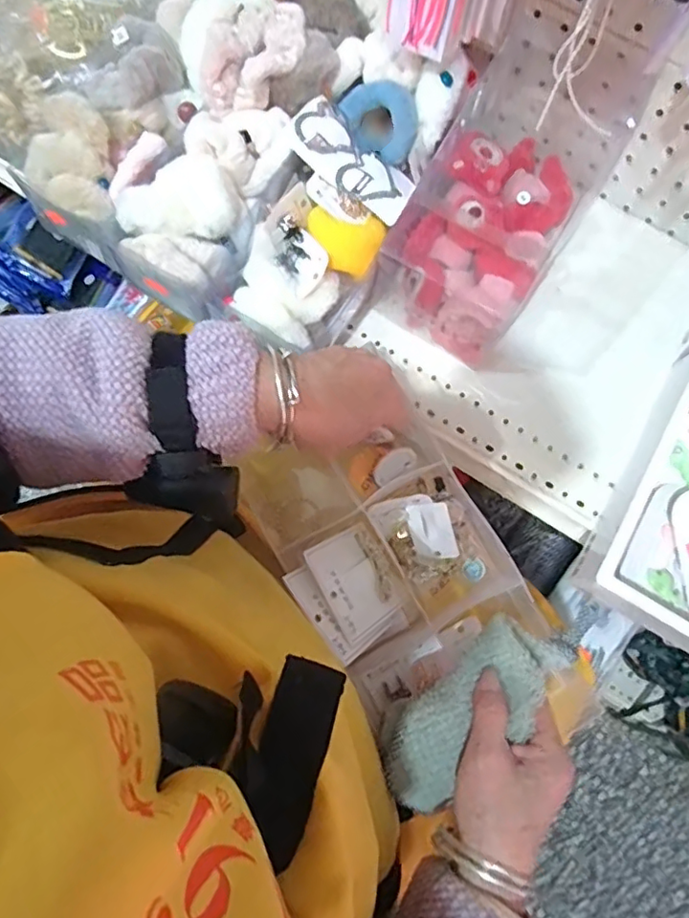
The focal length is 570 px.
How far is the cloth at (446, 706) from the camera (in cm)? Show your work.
Edges: (396, 802), (568, 643)
Physical span: about 15.8 cm
Span in the image = sqrt((568 - 396)^2 + (802 - 643)^2) = 234 px
Distance = focal length * physical span / span in the image = 570 * 15.8 / 234 = 38.5 cm
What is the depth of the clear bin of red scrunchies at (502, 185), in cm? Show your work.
Edges: (614, 28), (423, 334)
Physical span: about 31.3 cm
Span in the image = sqrt((614 - 423)^2 + (334 - 28)^2) = 361 px
Distance = focal length * physical span / span in the image = 570 * 31.3 / 361 = 49.4 cm
